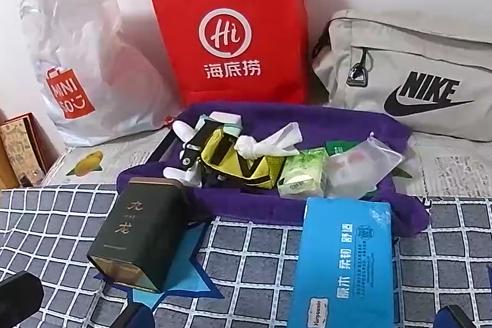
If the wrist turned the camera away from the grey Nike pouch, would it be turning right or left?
left
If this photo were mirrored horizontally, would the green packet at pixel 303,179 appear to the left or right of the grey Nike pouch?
right
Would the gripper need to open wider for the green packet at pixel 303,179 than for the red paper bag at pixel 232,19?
no
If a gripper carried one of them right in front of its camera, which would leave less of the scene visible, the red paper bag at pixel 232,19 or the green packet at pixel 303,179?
the red paper bag
